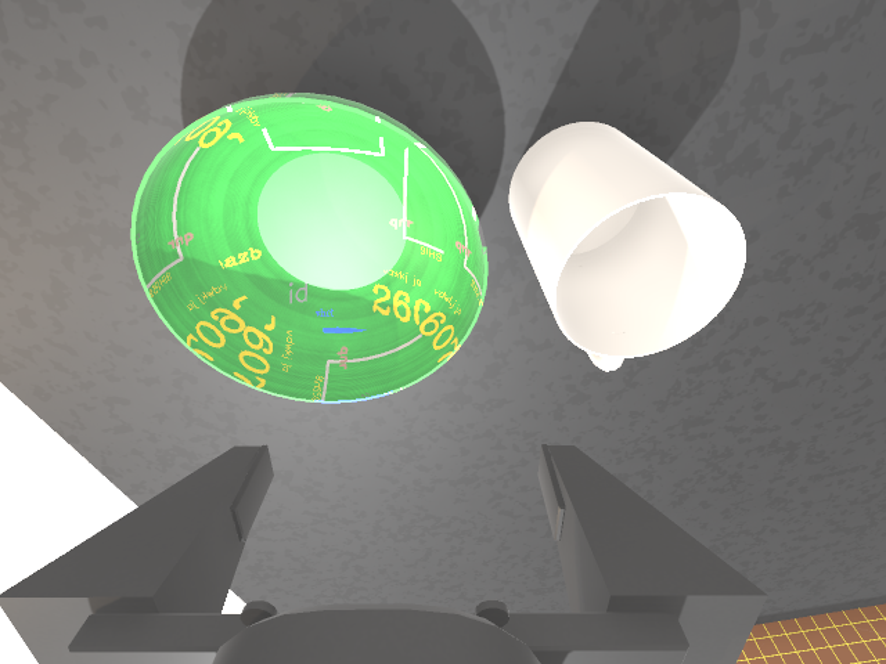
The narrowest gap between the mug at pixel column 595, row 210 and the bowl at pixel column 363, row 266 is 2.2cm.
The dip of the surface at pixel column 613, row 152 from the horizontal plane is 90°.
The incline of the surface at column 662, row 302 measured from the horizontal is 90°.
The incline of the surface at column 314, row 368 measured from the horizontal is 71°.
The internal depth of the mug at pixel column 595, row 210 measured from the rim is 9.8cm.
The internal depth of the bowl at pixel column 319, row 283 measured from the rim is 6.1cm.
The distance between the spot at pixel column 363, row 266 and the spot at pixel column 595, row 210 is 15.3cm.
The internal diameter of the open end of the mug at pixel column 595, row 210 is 7.6cm.
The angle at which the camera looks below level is 53°.
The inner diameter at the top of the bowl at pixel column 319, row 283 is 15.8cm.
